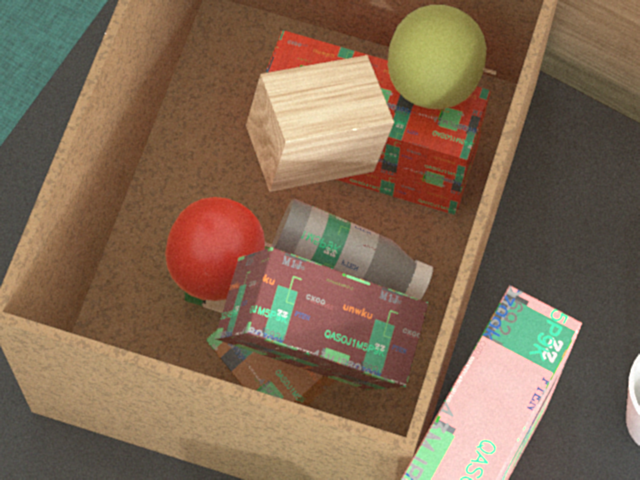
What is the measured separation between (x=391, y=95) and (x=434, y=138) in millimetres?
50

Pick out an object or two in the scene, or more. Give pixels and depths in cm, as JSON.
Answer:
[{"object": "bottle", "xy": [349, 249], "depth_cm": 141.6}]

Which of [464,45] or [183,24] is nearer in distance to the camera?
[464,45]

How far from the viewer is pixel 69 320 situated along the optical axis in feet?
4.805

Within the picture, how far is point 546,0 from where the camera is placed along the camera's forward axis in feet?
4.444

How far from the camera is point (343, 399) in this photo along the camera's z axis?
1.467 metres

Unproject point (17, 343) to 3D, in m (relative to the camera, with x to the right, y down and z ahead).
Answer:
(-0.210, 0.072, 1.294)

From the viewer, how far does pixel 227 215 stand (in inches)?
54.22

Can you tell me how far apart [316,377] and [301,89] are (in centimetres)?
21.3

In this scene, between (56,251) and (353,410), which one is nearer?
(56,251)

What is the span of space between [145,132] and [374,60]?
20.2 centimetres

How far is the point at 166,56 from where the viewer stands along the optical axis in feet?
5.005

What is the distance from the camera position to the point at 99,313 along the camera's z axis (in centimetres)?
149.2

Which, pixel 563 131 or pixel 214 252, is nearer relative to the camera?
pixel 214 252

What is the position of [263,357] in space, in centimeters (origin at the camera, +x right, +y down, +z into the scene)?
(-4.2, 8.8, 140.0)

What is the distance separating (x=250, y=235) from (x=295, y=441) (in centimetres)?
16.8

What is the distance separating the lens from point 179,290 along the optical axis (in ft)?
4.921

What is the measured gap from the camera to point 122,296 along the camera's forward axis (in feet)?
4.913
